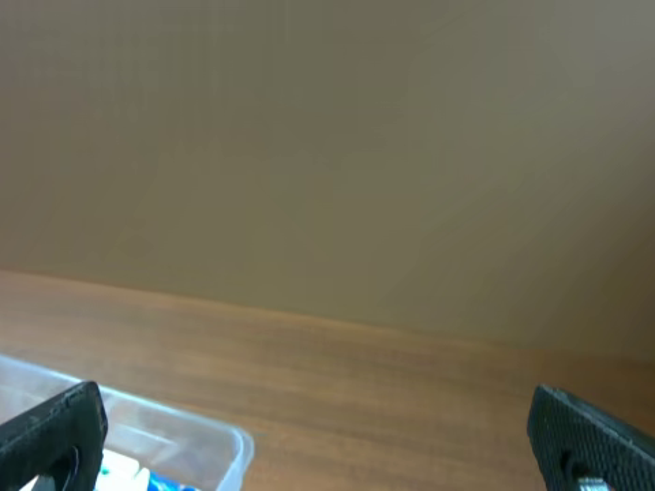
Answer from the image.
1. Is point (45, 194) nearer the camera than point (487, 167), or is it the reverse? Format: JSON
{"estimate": "point (487, 167)"}
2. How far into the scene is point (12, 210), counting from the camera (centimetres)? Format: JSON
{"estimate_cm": 72.0}
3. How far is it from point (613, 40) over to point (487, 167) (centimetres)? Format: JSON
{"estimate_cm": 19.0}
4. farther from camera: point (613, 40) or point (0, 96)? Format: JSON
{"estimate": "point (0, 96)"}
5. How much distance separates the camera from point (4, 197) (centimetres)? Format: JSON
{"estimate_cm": 71.4}
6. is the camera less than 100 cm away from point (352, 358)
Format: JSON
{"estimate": true}
